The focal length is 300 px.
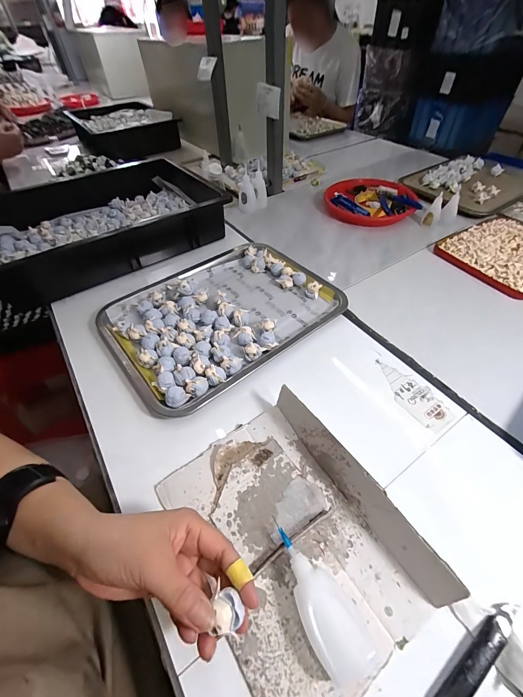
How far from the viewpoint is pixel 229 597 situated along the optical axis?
0.691 ft

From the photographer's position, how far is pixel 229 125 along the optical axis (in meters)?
0.866

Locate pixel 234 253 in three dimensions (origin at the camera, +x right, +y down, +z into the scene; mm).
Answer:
(-50, -181, 563)

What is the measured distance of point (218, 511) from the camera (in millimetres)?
290

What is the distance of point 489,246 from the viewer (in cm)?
56.3

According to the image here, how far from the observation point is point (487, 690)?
0.718ft

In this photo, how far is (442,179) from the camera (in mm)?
740

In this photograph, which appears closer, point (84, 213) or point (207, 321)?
point (207, 321)

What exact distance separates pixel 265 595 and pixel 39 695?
0.156 metres

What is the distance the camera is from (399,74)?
1.603 meters

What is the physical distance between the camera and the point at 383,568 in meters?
0.261

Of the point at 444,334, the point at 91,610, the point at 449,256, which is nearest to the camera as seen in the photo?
the point at 91,610

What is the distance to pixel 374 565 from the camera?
0.263 m

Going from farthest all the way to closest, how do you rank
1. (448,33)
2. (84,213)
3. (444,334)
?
(448,33), (84,213), (444,334)

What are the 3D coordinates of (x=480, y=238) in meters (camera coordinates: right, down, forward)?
(0.428, -0.215, 0.580)

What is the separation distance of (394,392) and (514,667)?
0.240 metres

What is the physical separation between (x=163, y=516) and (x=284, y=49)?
0.693 metres

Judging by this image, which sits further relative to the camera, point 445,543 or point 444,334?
point 444,334

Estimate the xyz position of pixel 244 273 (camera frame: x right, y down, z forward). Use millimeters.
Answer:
(-32, -138, 545)

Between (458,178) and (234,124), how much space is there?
2.065 ft

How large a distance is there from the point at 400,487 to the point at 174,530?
0.227 metres

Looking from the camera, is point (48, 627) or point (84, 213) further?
point (84, 213)

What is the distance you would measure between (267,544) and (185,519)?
0.299ft
